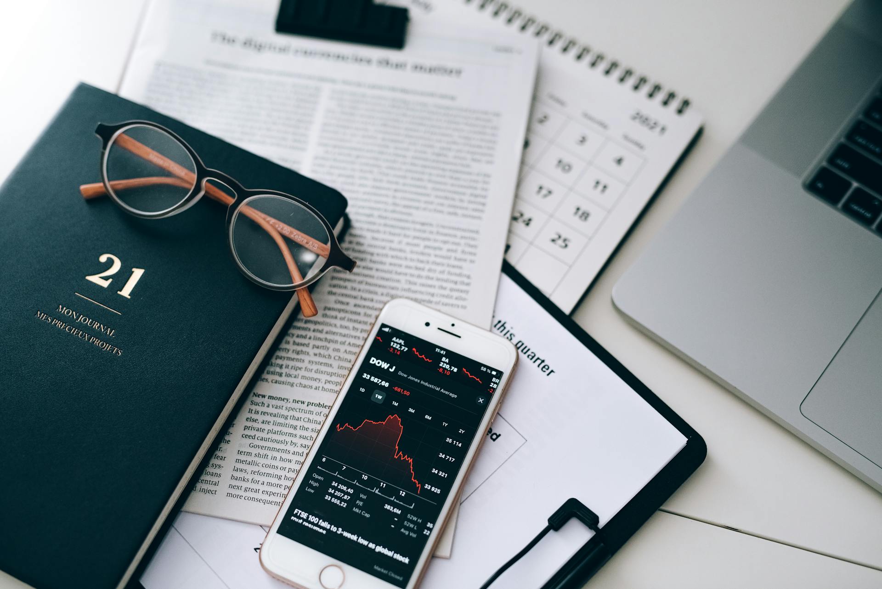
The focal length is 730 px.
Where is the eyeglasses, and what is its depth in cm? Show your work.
Pixel: (251, 216)
Edge pixels: (95, 131), (352, 269)
Span in the image = √((352 − 95)² + (269 − 131)²) = 292 px
True span ≈ 13.7 cm
Distance from the camera = focal length × true span ÷ span in the image = 730 × 13.7 ÷ 292 = 34.2 cm
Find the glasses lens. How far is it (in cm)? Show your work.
Pixel: (279, 240)
Edge pixels: (234, 213), (323, 267)
Span in the image = √((323 − 234)² + (267 − 213)²) = 104 px
True span ≈ 4.9 cm
Distance from the camera = focal length × true span ÷ span in the image = 730 × 4.9 ÷ 104 = 34.4 cm
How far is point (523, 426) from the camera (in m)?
0.342
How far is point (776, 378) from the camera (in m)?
0.337
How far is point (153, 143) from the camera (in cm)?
35.1
